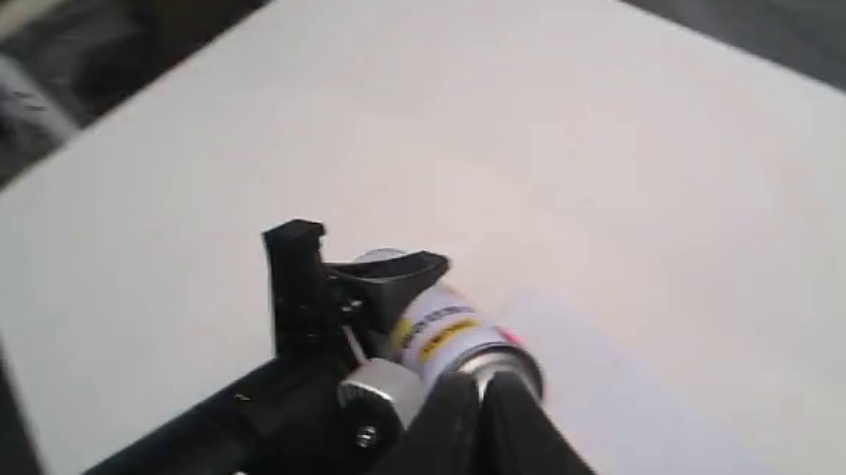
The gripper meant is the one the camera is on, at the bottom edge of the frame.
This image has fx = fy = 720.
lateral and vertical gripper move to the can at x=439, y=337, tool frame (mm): 14 to the left, 80 down
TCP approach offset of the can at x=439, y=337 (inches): 8.2
